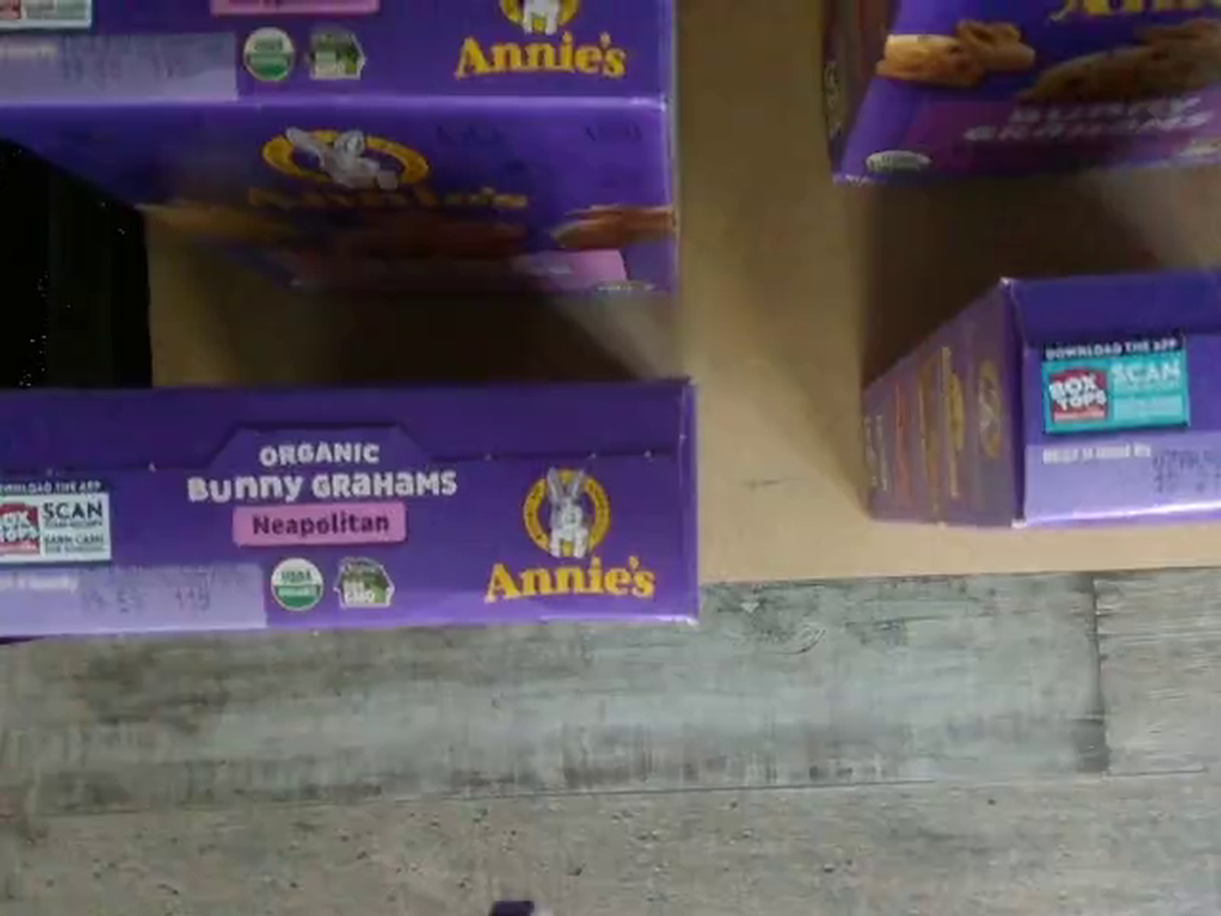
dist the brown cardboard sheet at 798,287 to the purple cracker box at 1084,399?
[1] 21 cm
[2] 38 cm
1
